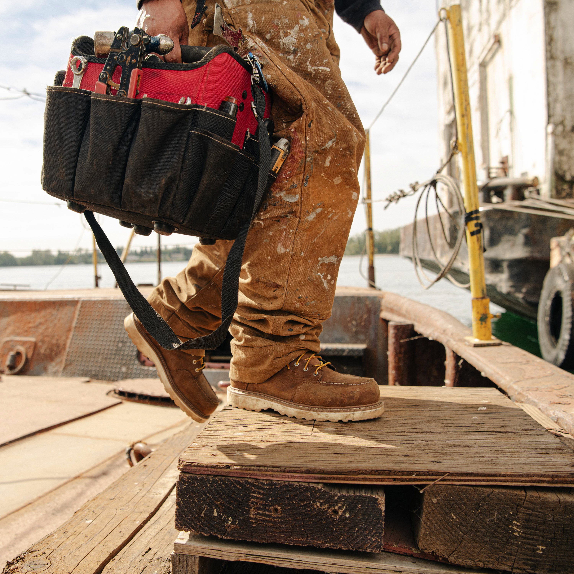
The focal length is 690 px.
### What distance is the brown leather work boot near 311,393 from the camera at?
131.9 centimeters.

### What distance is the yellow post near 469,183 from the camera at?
205.4 centimeters.

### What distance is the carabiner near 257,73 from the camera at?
124.7 centimeters.

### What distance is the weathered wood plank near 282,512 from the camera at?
105.5 centimeters.

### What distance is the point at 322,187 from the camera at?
132.5 centimeters.

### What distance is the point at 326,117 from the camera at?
132.8 centimeters.

